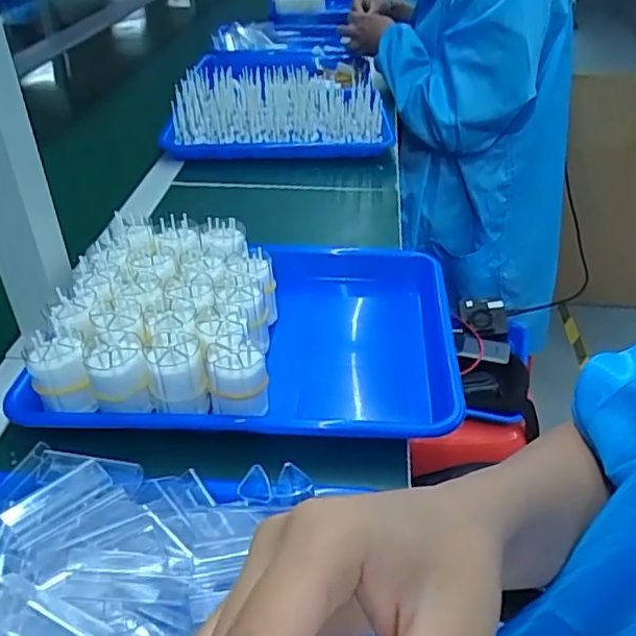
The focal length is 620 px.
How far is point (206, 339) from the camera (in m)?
0.48
